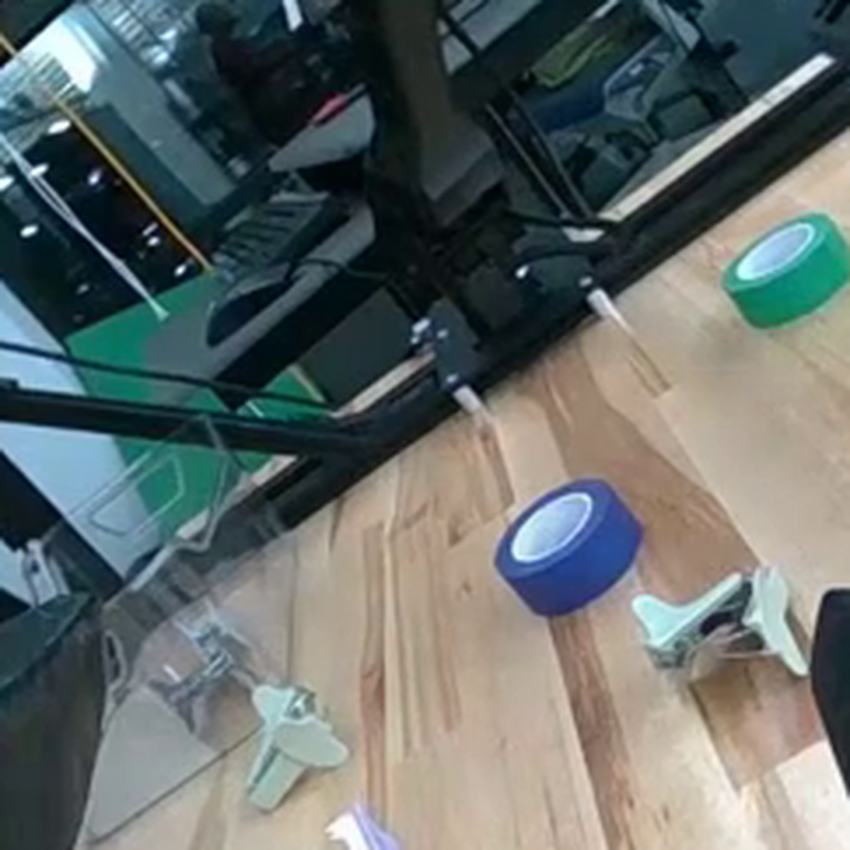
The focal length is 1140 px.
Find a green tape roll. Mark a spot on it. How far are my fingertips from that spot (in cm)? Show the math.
Where the fingertips would meet: at (485, 634), depth ≈ 10.9 cm
Green tape roll: at (788, 271), depth ≈ 54.9 cm
Ahead = object depth − fingertip depth = 54.9 − 10.9 = 44.0 cm
Right of the fingertips ≈ 18.9 cm
Down from the fingertips ≈ -10.0 cm
Straight-line distance = √(ahead² + right² + down²) = √(44.0² + 18.9² + (-10.0)²) = 48.9 cm
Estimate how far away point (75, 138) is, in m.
3.572
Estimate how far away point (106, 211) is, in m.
3.631
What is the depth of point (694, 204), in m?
0.753
